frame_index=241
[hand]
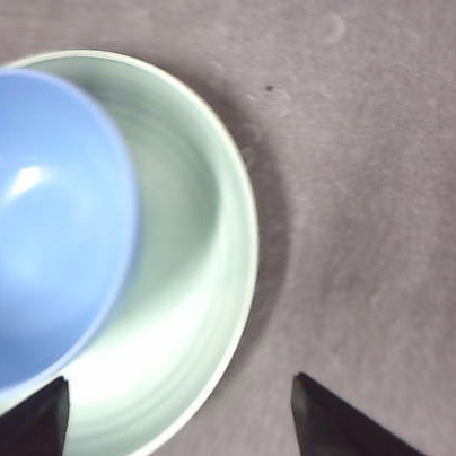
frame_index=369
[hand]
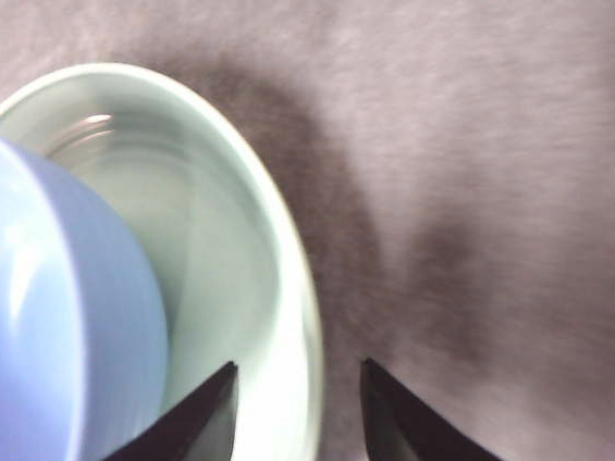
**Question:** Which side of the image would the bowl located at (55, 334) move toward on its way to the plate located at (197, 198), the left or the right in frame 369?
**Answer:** right

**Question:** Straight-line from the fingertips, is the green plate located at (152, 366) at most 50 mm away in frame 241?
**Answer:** no

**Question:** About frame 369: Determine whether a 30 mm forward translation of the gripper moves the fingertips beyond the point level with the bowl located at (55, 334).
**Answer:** no

